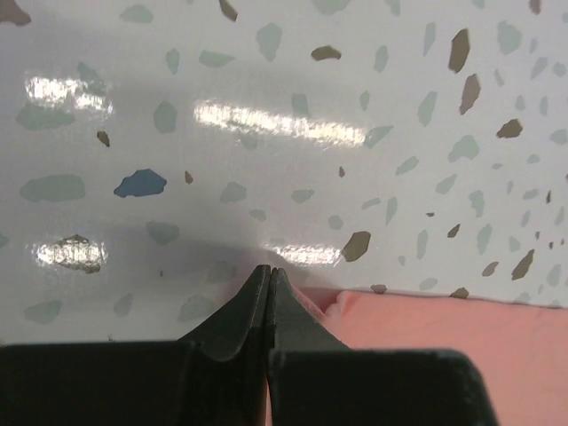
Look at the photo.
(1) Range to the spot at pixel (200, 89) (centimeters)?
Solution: approx. 13.7 centimeters
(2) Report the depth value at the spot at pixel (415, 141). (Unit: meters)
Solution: approx. 0.180 meters
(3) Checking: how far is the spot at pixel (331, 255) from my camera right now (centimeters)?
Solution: approx. 18.1 centimeters
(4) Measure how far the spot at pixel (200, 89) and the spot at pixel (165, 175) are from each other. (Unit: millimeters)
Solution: approx. 37 millimeters
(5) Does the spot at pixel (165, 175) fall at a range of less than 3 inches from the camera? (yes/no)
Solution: no
